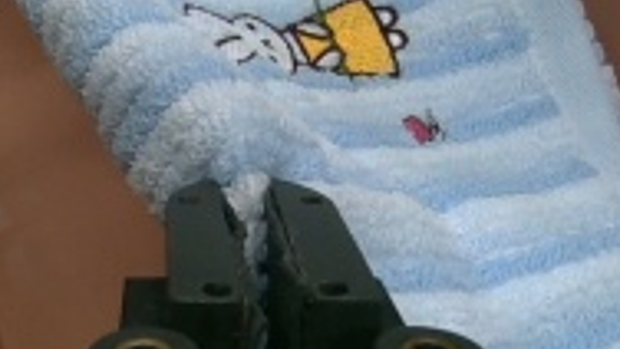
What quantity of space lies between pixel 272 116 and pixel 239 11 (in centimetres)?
6.0

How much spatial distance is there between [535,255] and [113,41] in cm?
10.3

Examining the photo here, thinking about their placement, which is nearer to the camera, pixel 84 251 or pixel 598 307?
pixel 598 307

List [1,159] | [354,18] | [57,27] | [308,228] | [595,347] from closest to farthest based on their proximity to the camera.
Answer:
[308,228] → [57,27] → [595,347] → [354,18] → [1,159]

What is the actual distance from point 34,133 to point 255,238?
14.6 centimetres

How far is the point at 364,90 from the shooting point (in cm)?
17.8

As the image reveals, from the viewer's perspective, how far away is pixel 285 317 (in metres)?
0.086

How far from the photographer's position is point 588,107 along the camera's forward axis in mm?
187

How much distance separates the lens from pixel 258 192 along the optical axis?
0.371 feet

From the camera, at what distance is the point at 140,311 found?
0.273 ft

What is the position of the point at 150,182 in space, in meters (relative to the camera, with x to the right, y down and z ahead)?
(-0.027, 0.001, 0.118)

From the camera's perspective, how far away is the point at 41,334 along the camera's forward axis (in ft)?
0.605

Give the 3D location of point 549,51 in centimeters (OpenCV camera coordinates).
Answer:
(5.6, -3.0, 19.0)

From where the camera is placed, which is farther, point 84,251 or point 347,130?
point 84,251

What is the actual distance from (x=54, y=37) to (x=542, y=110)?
0.386ft

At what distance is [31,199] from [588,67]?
0.155 meters

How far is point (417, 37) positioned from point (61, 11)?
0.094m

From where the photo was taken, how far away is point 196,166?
113 millimetres

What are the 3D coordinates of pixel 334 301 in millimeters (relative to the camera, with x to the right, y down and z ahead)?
(2, 14, 78)

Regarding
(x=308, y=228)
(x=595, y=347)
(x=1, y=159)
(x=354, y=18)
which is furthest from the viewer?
(x=1, y=159)

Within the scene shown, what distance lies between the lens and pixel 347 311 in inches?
3.10

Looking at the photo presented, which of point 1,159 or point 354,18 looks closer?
point 354,18

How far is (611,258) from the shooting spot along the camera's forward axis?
0.172 m
